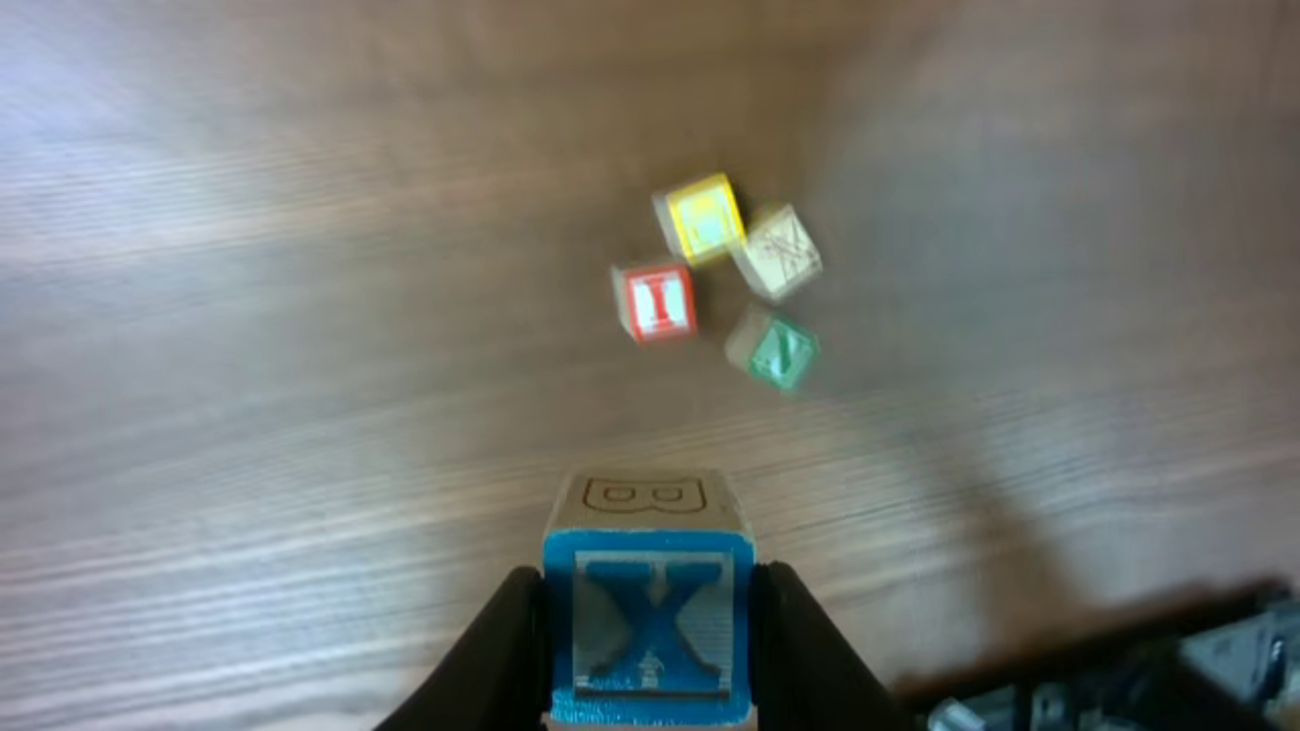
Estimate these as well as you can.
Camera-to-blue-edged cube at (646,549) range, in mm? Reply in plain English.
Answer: Depth: 85 mm.
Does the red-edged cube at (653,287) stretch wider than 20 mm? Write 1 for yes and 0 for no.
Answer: 1
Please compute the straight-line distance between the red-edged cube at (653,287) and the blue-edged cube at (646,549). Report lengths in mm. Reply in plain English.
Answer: 218 mm
